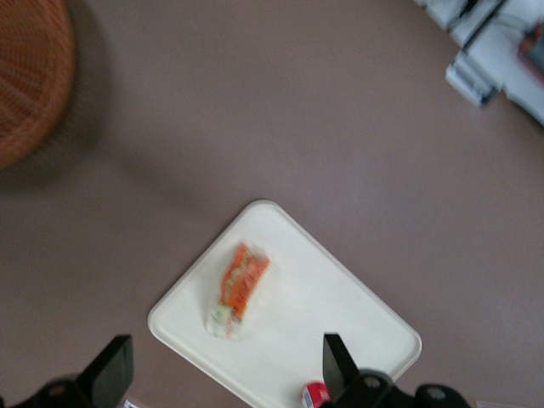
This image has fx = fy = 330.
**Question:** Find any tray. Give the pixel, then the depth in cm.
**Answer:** (340, 297), 49.7 cm

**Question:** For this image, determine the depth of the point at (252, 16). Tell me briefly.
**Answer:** The point at (252, 16) sits about 41.5 cm away.

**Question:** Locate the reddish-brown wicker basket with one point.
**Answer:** (26, 76)

